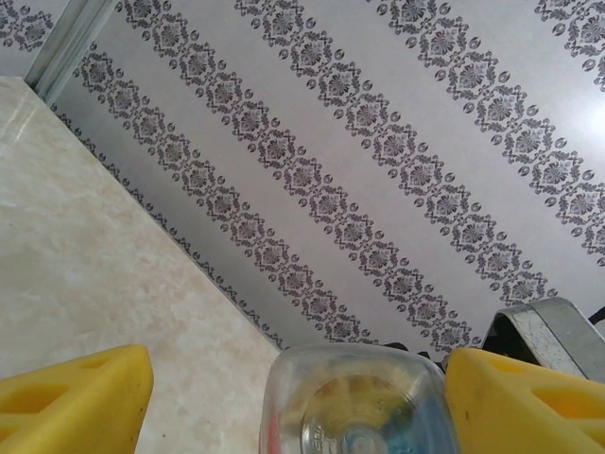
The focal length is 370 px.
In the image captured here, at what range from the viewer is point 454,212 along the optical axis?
0.553 meters

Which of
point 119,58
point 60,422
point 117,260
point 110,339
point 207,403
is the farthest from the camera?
point 119,58

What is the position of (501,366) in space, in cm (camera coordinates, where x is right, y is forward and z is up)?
(4.5, 8.0, -3.0)

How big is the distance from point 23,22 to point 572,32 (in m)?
0.740

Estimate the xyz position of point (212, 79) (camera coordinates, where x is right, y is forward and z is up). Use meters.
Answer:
(-0.130, 0.573, 0.232)

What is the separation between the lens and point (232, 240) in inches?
25.26

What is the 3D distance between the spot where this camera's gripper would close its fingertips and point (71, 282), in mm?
394

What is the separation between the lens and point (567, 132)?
49.2cm

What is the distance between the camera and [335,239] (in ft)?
1.979

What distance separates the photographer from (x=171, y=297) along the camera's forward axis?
1.635 feet

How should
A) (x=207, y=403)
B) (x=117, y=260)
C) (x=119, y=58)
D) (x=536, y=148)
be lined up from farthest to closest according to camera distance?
(x=119, y=58) → (x=536, y=148) → (x=117, y=260) → (x=207, y=403)

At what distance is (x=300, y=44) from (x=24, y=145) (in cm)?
39.8

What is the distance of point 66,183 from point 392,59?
1.559ft

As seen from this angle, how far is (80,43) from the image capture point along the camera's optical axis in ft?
1.939

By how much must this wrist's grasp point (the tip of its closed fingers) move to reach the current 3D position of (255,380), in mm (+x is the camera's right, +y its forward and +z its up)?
(-57, 417, -173)

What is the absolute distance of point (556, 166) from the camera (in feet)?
1.662

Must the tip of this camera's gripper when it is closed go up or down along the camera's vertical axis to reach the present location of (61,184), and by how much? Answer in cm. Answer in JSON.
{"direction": "up", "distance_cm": 9.4}

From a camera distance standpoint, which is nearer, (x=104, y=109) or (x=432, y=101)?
(x=432, y=101)

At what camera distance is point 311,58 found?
0.535m

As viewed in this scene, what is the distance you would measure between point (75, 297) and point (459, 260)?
0.520m

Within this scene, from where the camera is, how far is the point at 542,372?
0.252ft

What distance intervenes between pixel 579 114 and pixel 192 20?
1.834ft

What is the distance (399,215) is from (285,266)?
205 mm

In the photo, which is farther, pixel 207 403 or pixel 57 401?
pixel 207 403

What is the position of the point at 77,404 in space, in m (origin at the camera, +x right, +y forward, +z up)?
(-0.038, 0.065, -0.031)

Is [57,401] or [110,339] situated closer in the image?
[57,401]

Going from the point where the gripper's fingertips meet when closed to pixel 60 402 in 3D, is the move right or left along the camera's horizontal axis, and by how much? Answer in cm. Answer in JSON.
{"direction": "left", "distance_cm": 4.2}
